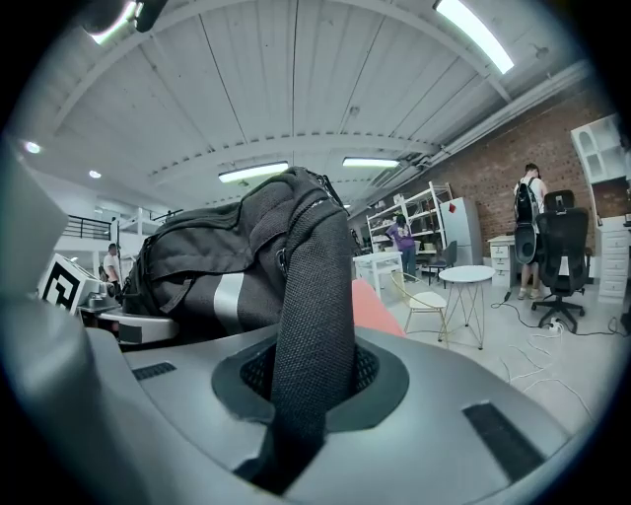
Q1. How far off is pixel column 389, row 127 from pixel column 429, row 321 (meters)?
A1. 3.051 m.

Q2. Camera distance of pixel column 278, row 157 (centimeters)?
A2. 252.0 cm.

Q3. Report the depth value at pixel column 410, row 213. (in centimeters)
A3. 377.4 cm.

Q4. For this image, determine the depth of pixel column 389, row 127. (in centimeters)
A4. 197.8 cm.

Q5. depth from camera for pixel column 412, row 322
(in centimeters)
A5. 158.7 cm.

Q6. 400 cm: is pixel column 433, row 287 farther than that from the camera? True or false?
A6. False.

